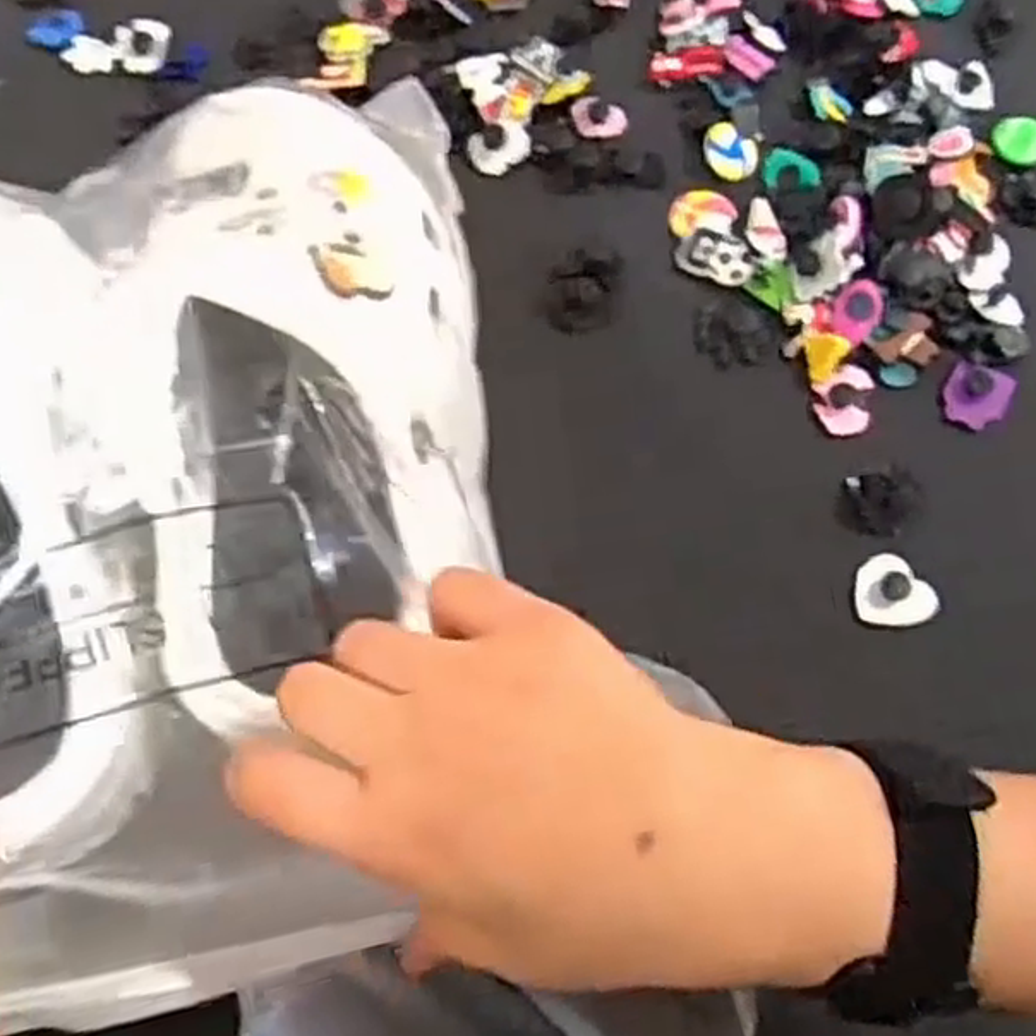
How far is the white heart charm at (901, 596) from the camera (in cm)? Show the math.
Opposite edges: (851, 596), (939, 596)
Actual size: about 3.2 cm
Apparent size = 939 - 851 = 88 px
Focal length: about 1140 px
Distance = focal length * actual size / apparent size = 1140 * 3.2 / 88 = 41.5 cm
